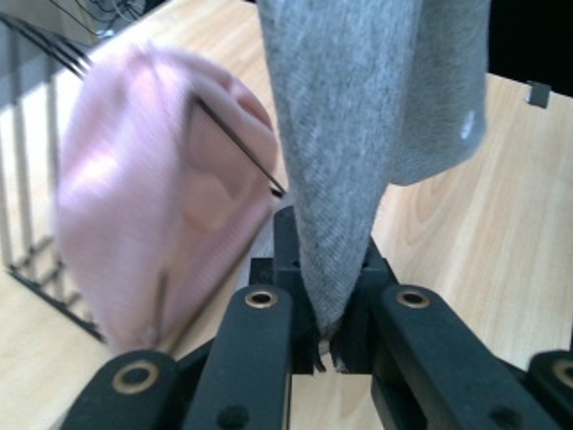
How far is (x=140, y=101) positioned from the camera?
0.546 ft

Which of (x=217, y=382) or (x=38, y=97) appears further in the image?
(x=38, y=97)

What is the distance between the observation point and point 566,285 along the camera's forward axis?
0.325m

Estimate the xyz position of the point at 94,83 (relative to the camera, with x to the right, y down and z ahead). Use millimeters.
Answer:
(-88, -60, 174)

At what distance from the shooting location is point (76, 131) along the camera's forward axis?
0.185 metres

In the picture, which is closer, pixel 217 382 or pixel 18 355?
pixel 217 382

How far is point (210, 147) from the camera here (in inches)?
8.79

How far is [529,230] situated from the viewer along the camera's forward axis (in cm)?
35.7

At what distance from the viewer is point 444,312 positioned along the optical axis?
6.8 centimetres

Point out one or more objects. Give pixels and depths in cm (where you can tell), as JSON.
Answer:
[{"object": "fabric", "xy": [342, 162], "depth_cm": 6.9}, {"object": "pink cloth", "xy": [154, 199], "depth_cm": 17.5}, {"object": "wire rack", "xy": [20, 180]}]

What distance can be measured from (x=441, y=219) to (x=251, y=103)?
214mm

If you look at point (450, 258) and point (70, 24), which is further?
point (70, 24)

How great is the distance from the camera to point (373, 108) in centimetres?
6.8

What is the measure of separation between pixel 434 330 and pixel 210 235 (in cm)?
23.4

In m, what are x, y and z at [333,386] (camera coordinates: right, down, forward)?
(0.033, 0.121, 0.276)

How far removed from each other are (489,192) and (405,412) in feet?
1.205

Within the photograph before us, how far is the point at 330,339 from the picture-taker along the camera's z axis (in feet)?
0.275

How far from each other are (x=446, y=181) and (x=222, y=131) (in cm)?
25.5
